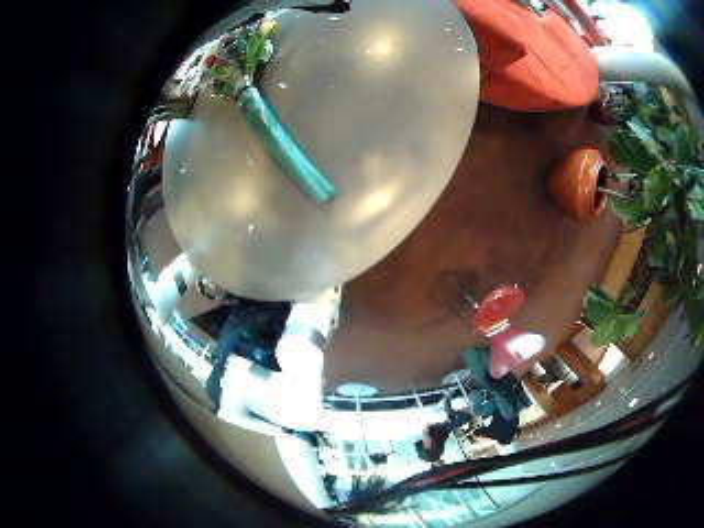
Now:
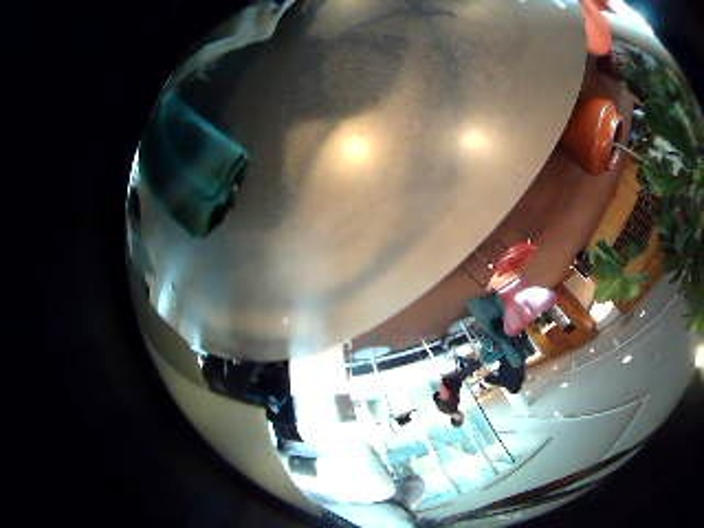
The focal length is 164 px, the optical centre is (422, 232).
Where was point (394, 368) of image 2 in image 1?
[379, 411]
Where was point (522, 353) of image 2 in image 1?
[515, 404]
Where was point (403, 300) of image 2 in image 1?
[369, 257]
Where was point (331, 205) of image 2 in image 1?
[351, 208]
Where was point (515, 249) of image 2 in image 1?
[503, 291]
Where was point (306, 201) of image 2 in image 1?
[345, 206]
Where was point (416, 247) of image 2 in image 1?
[374, 229]
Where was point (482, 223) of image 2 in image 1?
[402, 225]
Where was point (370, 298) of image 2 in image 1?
[355, 249]
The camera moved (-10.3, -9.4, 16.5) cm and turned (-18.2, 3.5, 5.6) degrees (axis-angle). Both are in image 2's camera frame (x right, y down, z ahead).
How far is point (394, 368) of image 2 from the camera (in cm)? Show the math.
Same point in image 1: (379, 411)
Lens distortion: too large to triangulate
Estimated depth ≈ 244.7 cm
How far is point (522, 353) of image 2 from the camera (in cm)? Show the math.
Same point in image 1: (515, 404)
Lens distortion: too large to triangulate
Estimated depth ≈ 147.9 cm
